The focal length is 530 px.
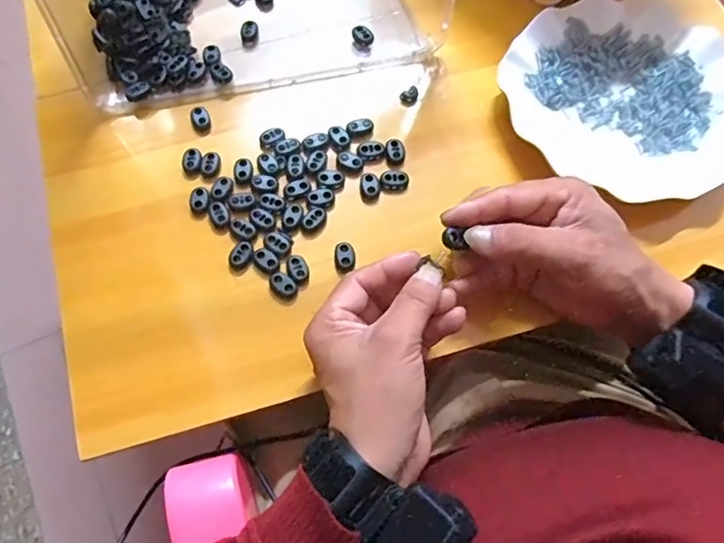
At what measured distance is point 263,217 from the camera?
394 mm

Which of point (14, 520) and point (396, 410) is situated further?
point (14, 520)

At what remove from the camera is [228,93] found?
0.434 m

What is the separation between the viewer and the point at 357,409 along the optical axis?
0.287 m

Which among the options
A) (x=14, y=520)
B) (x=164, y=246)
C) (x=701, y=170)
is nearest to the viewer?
(x=164, y=246)

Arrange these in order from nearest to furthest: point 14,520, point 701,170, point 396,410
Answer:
1. point 396,410
2. point 701,170
3. point 14,520

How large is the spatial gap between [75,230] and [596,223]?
35.9 cm

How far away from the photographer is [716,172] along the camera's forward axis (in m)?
0.426

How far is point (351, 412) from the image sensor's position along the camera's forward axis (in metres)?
0.287

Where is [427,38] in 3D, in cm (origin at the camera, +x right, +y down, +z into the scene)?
(5.4, -19.9, 46.4)

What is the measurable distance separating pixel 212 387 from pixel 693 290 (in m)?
0.306

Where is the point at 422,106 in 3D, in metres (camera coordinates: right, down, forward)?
(0.047, -0.136, 0.445)

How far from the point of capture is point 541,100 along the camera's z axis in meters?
0.445

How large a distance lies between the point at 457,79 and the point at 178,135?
23.4 cm

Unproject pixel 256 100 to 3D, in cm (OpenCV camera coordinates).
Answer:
(-8.8, -14.2, 43.5)

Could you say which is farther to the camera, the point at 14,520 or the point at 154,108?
the point at 14,520

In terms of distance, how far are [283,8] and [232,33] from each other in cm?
5.4

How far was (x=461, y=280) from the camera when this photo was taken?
36.2 cm

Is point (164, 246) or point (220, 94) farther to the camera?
point (220, 94)

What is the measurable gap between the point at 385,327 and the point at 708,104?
33.0 centimetres

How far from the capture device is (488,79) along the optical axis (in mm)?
452

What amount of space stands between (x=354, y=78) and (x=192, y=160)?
0.153 metres

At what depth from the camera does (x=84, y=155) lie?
406mm
